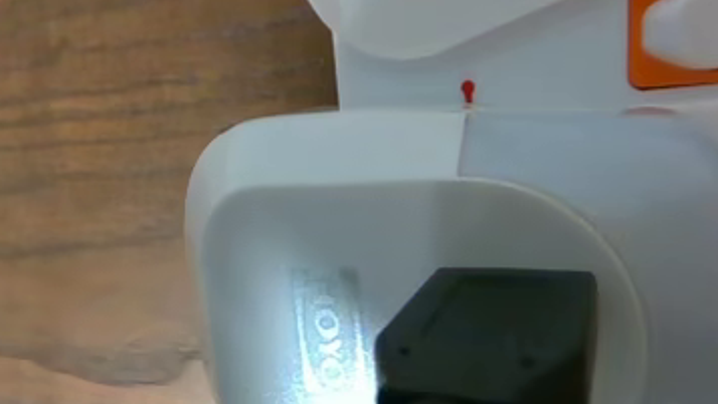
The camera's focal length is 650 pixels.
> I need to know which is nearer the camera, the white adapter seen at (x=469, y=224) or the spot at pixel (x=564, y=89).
The white adapter seen at (x=469, y=224)
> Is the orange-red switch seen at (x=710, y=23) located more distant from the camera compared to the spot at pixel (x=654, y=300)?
Yes
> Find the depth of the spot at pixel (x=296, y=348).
Roughly 83 millimeters
